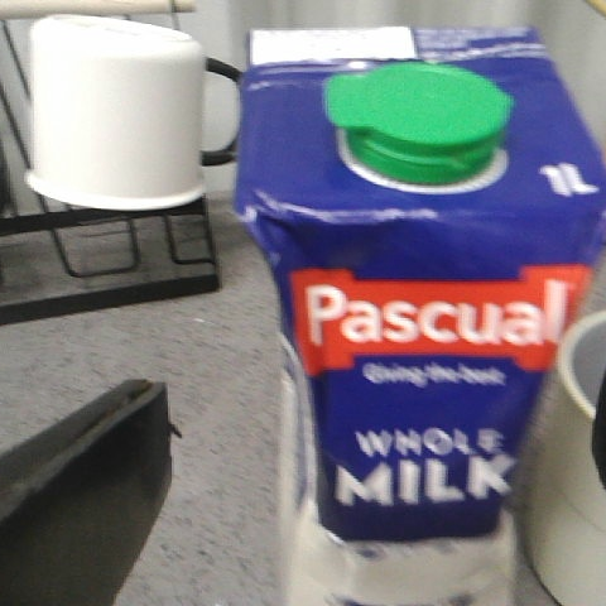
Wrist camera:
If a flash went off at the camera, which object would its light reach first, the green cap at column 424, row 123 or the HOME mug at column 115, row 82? The green cap.
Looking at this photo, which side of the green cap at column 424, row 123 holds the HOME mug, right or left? Left.
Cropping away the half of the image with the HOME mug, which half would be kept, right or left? Right.
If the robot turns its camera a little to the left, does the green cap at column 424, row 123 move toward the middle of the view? No.
